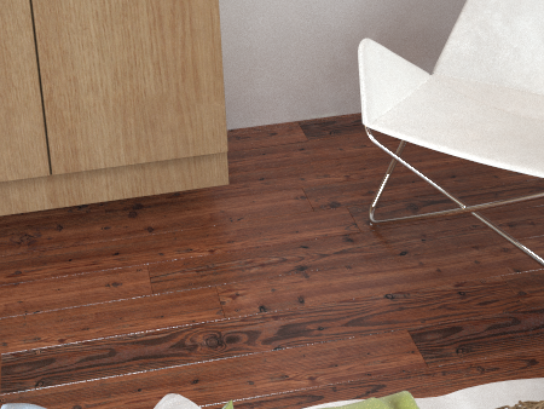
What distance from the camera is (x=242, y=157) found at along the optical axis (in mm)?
3135

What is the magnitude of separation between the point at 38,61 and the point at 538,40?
1.29 meters

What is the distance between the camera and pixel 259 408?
2.20m

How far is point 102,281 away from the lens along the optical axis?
261 cm

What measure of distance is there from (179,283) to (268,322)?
26 cm

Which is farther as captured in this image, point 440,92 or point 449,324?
point 440,92

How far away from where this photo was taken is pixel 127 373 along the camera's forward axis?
7.57 ft

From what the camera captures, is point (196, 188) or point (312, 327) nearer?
point (312, 327)

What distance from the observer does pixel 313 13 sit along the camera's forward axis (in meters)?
3.18

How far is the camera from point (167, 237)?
2765 millimetres

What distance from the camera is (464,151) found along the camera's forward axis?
2.41 m

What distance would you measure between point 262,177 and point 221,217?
0.24m

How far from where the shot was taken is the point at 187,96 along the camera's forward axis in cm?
257

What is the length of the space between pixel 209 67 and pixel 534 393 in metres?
1.01

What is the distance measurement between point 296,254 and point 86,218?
59 centimetres

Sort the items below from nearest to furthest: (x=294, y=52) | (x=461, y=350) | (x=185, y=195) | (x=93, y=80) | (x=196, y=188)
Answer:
(x=461, y=350), (x=93, y=80), (x=196, y=188), (x=185, y=195), (x=294, y=52)

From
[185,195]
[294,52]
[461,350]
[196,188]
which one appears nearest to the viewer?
[461,350]

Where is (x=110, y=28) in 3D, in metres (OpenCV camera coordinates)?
(-0.38, -0.41, 2.45)

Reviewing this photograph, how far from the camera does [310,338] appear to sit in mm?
2389

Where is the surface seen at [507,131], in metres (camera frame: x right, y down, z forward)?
(0.56, -0.18, 2.57)

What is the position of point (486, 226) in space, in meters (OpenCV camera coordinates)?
(0.54, 0.05, 2.75)

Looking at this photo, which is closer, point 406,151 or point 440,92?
point 440,92

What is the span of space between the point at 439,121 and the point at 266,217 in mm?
539
